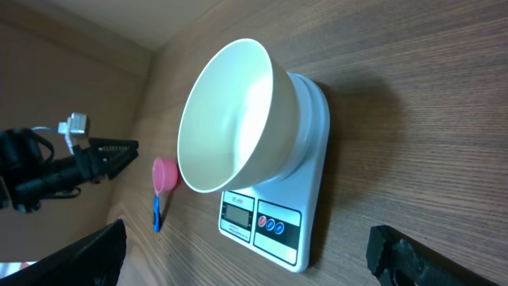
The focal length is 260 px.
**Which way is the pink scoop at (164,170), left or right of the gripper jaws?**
left

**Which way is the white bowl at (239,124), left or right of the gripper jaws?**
left

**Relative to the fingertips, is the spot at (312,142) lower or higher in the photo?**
higher

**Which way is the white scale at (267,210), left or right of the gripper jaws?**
right

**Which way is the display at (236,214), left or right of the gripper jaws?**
left

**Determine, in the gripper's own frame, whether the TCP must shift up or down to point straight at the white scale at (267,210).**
down

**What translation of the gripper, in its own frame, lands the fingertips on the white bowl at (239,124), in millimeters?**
18 left, 50 down, 252 forward

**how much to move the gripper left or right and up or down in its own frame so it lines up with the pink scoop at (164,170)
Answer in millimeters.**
173 left, 188 down

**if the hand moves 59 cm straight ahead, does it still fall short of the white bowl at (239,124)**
nope

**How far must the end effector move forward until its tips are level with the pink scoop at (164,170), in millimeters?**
363

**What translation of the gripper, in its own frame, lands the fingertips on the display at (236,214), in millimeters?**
20 left, 154 down, 194 forward

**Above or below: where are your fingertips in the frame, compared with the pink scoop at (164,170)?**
below

